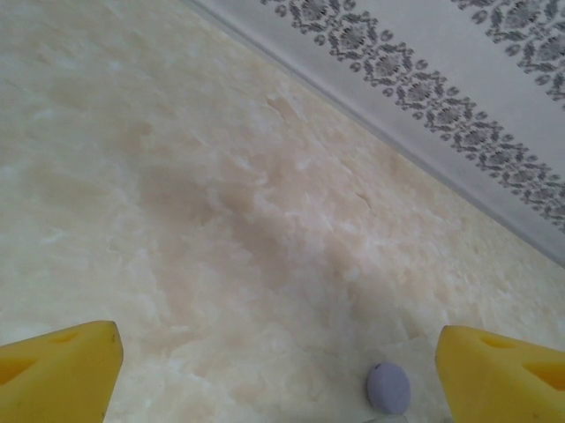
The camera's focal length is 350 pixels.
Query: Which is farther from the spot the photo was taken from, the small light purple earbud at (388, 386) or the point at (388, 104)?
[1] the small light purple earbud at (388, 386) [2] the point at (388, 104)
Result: 2
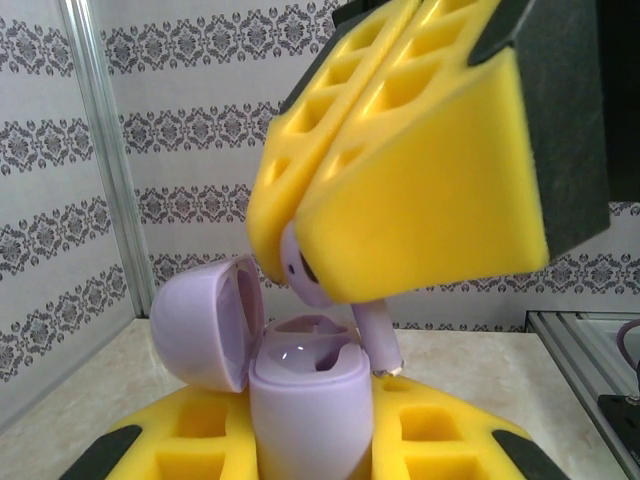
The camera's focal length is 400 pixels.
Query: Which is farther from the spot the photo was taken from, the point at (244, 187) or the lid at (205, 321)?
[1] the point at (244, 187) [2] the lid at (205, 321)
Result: 1
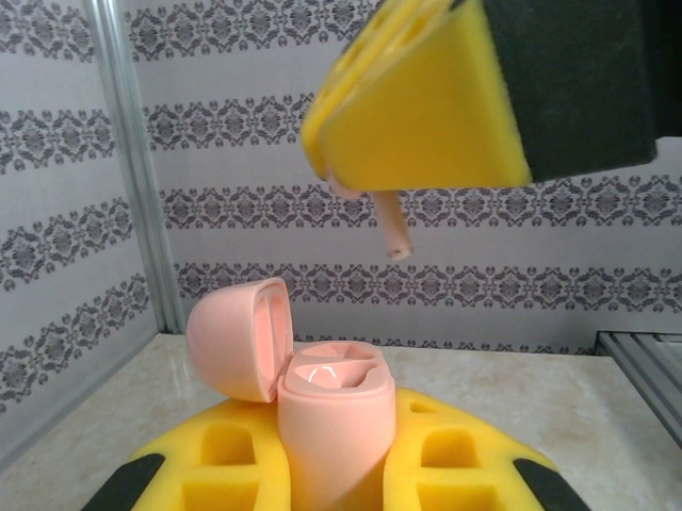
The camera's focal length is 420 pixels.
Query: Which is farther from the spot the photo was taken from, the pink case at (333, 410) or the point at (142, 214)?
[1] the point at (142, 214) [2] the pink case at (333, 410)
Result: 1
